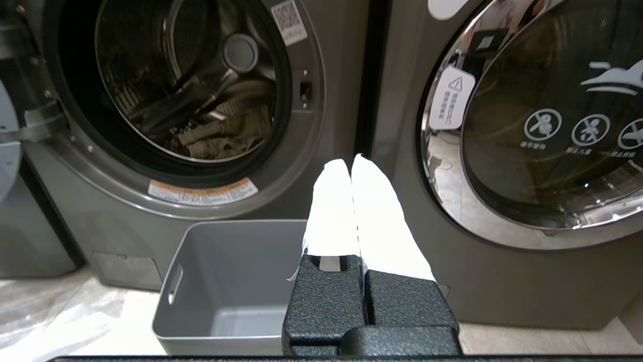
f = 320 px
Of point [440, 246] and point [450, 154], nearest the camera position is point [450, 154].
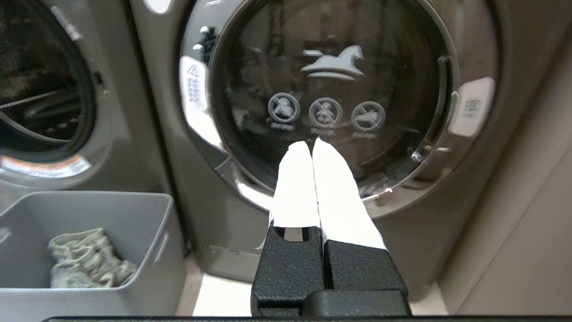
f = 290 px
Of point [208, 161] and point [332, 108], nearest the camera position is point [332, 108].
